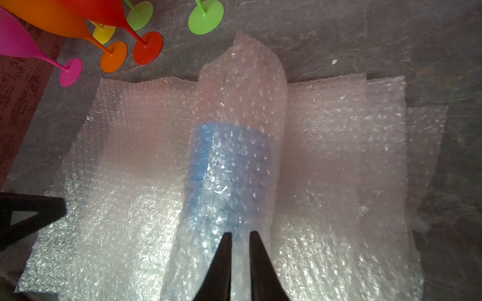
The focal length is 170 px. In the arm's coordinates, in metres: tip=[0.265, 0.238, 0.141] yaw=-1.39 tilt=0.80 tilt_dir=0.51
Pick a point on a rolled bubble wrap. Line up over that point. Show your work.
Rolled bubble wrap: at (242, 86)
Where the gripper would land: (270, 219)
Error right in the image ~ -0.002 m
Error up in the image ~ 0.104 m
Image right, in the arm's axes = (cos(yaw), sin(yaw)) = (cos(-1.39), sin(-1.39)) = (0.180, -0.984)
Image up, in the arm's axes = (-sin(yaw), cos(yaw)) = (0.984, 0.180)
Move = error right * image right + error up * image up = -0.002 * (0.180, -0.984) + 0.104 * (0.984, 0.180) = (0.102, 0.021) m
New position = tip + move = (0.265, 0.238) + (0.102, 0.021) = (0.367, 0.259) m
Distance to move = sqrt(0.102**2 + 0.021**2) = 0.104 m
Lined up before the move (within 0.02 m)? 0.104 >= 0.02, so no
